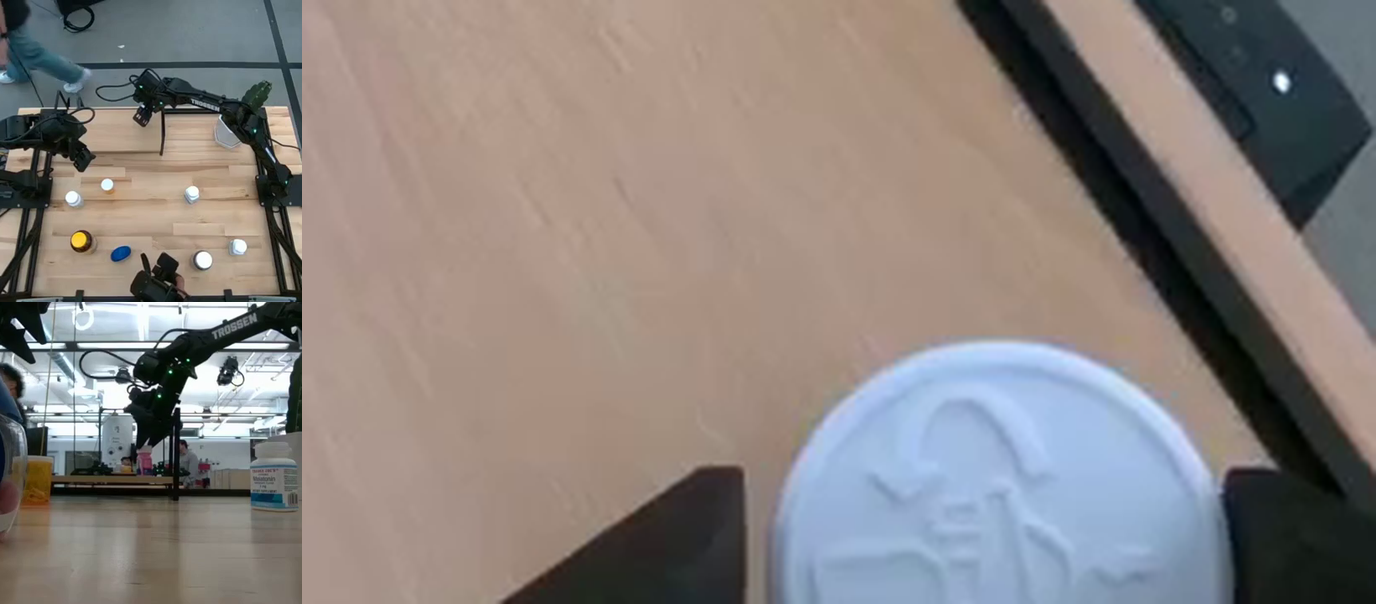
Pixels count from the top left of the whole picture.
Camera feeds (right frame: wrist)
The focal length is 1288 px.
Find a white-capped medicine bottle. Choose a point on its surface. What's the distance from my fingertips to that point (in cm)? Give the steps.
Where the fingertips would meet: at (998, 515), depth: about 10.9 cm
White-capped medicine bottle: at (1003, 578), depth: about 9.9 cm
Ahead = object depth - fingertip depth = 9.9 - 10.9 = -1.0 cm
Right of the fingertips: about -0.1 cm
Down from the fingertips: about 0.3 cm
Distance = sqrt(ahead^2 + right^2 + down^2) = sqrt((-1.0)^2 + (-0.1)^2 + 0.3^2) = 1.0 cm
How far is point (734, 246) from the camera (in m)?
0.19
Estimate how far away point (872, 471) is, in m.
0.10
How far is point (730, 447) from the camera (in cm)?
18.3
